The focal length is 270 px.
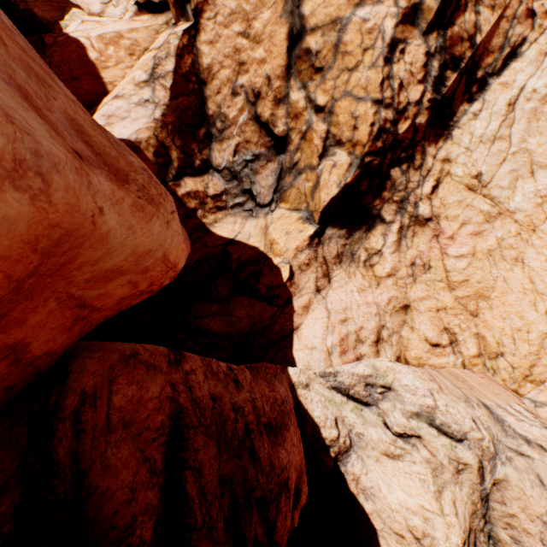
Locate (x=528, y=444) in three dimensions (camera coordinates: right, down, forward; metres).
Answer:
(7.80, 5.21, 8.36)

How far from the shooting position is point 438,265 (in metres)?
13.2

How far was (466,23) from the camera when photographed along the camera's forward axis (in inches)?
464

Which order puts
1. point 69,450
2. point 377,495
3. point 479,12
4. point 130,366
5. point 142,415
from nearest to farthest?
point 69,450 → point 142,415 → point 130,366 → point 377,495 → point 479,12

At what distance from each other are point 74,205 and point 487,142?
16889 millimetres

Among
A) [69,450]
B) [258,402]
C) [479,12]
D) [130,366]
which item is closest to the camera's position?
[69,450]

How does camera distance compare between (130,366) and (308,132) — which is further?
(308,132)

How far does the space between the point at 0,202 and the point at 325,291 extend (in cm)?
1209

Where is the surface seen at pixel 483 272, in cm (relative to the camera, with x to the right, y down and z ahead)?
(994, -6, 1296)

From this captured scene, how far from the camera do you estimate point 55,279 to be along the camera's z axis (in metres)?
4.17

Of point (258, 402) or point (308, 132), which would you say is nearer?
point (258, 402)

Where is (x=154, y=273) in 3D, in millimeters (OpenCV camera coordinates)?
(-2939, 11, 6742)

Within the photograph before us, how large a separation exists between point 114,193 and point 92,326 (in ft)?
12.6

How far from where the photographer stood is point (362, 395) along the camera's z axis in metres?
10.0

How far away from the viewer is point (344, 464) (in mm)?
9680

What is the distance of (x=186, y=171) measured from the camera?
14.7 metres

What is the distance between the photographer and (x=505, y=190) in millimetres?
13336

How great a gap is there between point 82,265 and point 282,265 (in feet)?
29.3

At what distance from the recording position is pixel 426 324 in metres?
12.8

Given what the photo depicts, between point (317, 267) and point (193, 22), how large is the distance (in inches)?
554

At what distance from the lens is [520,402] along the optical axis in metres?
10.3

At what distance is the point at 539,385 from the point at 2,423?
18650mm

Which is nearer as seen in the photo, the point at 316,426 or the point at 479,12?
the point at 316,426
